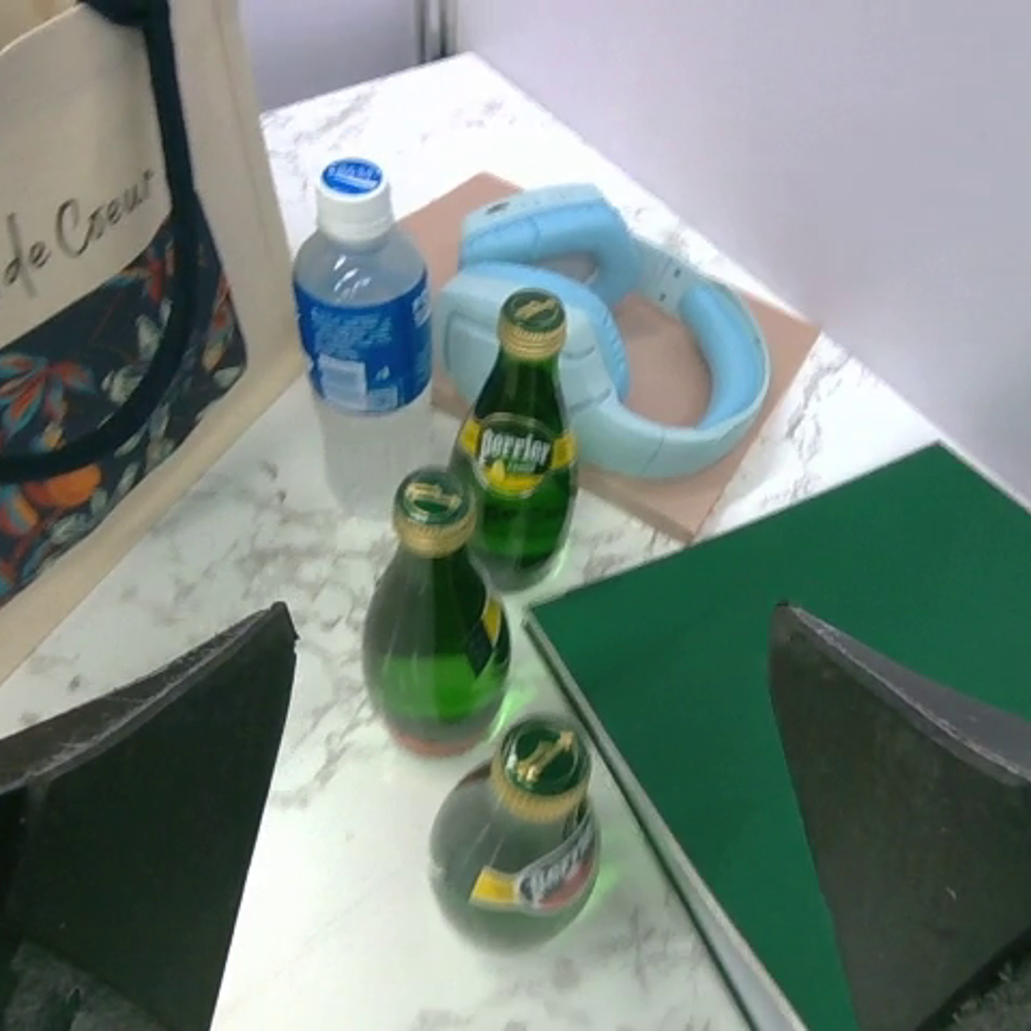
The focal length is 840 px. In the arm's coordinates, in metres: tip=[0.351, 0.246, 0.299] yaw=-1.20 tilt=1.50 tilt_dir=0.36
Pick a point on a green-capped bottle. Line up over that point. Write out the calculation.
Green-capped bottle: at (437, 634)
Where the gripper would land: (478, 864)
Gap right in the picture ≈ -0.018 m
Gap up in the picture ≈ 0.083 m
Picture right, in the arm's axes = (cos(yaw), sin(yaw)) = (cos(-1.20), sin(-1.20)) = (0.362, -0.932)
Picture up, in the arm's axes = (-sin(yaw), cos(yaw)) = (0.932, 0.362)
Move = gap right × picture right + gap up × picture up = -0.018 × (0.362, -0.932) + 0.083 × (0.932, 0.362) = (0.071, 0.047) m
Goal = tip + move = (0.351, 0.246) + (0.071, 0.047) = (0.422, 0.293) m
Length of the move = √(0.071² + 0.047²) = 0.085 m
Lined up already (within 0.02 m)? 0.085 ≥ 0.02, so no
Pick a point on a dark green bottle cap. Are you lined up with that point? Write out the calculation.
Dark green bottle cap: at (437, 510)
Where the gripper would land: (478, 864)
Gap right in the picture ≈ -0.021 m
Gap up in the picture ≈ 0.096 m
Picture right, in the arm's axes = (cos(yaw), sin(yaw)) = (cos(-1.20), sin(-1.20)) = (0.362, -0.932)
Picture up, in the arm's axes = (-sin(yaw), cos(yaw)) = (0.932, 0.362)
Move = gap right × picture right + gap up × picture up = -0.021 × (0.362, -0.932) + 0.096 × (0.932, 0.362) = (0.082, 0.054) m
Goal = tip + move = (0.351, 0.246) + (0.082, 0.054) = (0.433, 0.300) m
Length of the move = √(0.082² + 0.054²) = 0.098 m
Lined up (within 0.02 m)? 0.098 ≥ 0.02, so no
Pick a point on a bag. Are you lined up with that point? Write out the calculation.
Bag: at (78, 312)
Where the gripper would land: (478, 864)
Gap right in the picture ≈ -0.184 m
Gap up in the picture ≈ 0.217 m
Picture right, in the arm's axes = (cos(yaw), sin(yaw)) = (cos(-1.20), sin(-1.20)) = (0.362, -0.932)
Picture up, in the arm's axes = (-sin(yaw), cos(yaw)) = (0.932, 0.362)
Move = gap right × picture right + gap up × picture up = -0.184 × (0.362, -0.932) + 0.217 × (0.932, 0.362) = (0.136, 0.250) m
Goal = tip + move = (0.351, 0.246) + (0.136, 0.250) = (0.487, 0.496) m
Length of the move = √(0.136² + 0.250²) = 0.285 m
Lined up (within 0.02 m)? 0.285 ≥ 0.02, so no
